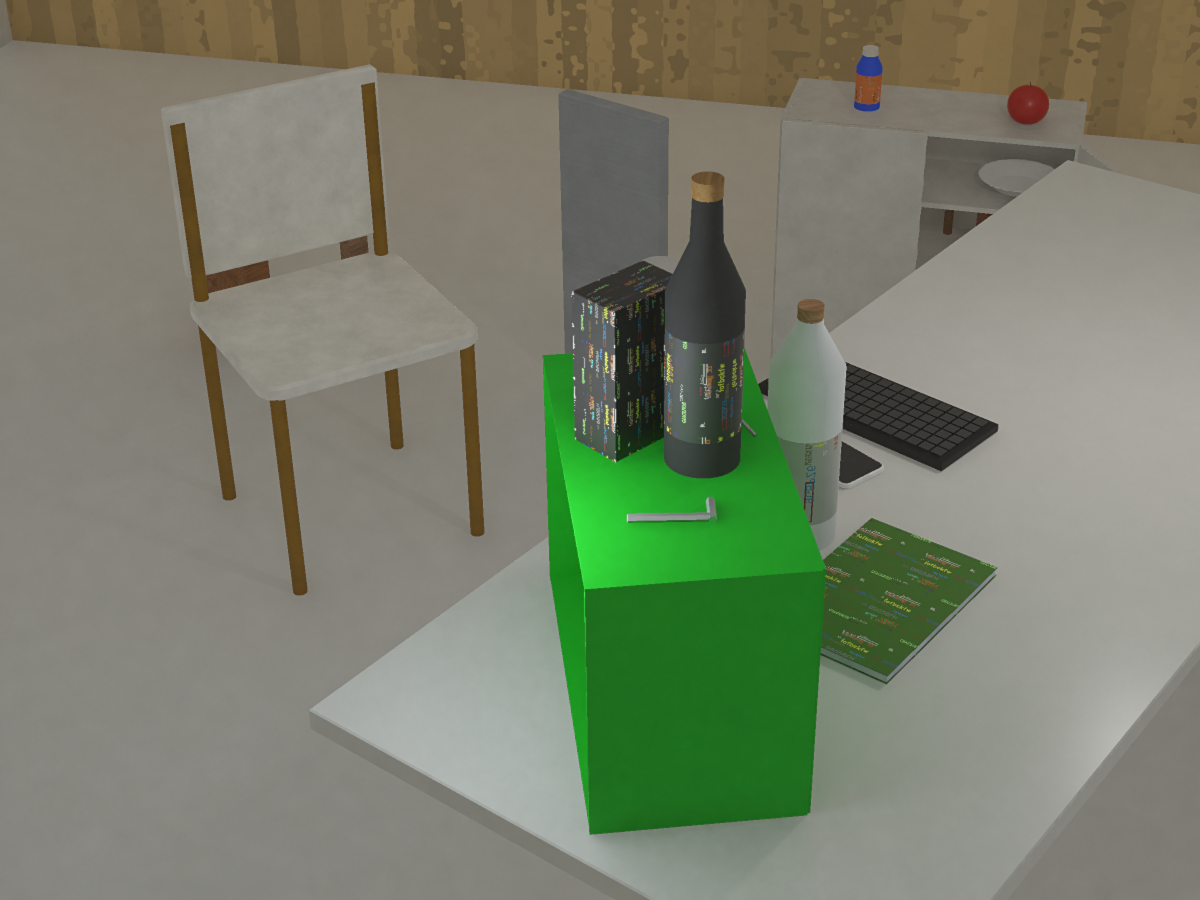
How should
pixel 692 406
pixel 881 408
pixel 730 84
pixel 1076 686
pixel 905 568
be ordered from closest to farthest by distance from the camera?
pixel 692 406 < pixel 1076 686 < pixel 905 568 < pixel 881 408 < pixel 730 84

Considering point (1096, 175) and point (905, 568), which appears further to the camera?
point (1096, 175)

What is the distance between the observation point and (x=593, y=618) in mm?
1699

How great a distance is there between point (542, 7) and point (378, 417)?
6.547 feet

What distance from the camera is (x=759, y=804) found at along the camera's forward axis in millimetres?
1844

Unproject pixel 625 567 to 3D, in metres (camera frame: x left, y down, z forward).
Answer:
(-0.023, 0.107, 1.709)

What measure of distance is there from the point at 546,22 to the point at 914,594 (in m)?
3.847

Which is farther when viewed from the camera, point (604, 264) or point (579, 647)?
point (604, 264)

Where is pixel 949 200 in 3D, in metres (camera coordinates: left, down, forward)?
(-0.677, -0.484, 3.637)

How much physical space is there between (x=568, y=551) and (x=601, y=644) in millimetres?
467

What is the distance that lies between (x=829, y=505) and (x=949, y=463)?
252mm

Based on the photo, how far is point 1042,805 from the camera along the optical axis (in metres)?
1.868

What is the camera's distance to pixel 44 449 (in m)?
4.034

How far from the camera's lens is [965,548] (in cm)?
224.2

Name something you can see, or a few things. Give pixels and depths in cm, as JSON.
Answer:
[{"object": "box", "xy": [620, 360], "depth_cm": 180.1}]

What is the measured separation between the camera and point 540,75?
18.910 feet

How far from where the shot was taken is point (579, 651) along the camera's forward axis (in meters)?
2.074

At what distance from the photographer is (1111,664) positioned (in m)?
2.054
